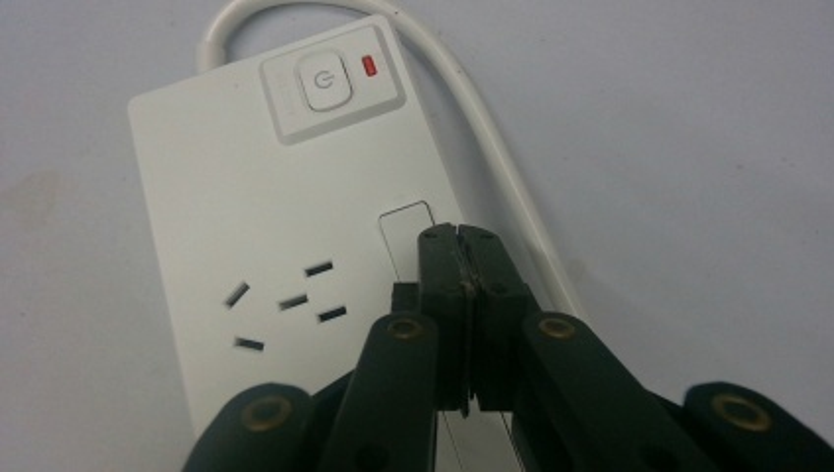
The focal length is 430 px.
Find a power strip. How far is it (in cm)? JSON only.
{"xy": [244, 236], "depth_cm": 11.7}
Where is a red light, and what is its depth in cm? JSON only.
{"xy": [370, 65], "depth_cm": 12.1}
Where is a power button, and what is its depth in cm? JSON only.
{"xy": [325, 81], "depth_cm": 12.0}
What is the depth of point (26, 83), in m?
0.16
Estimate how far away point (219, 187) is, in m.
0.12
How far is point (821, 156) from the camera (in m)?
0.14
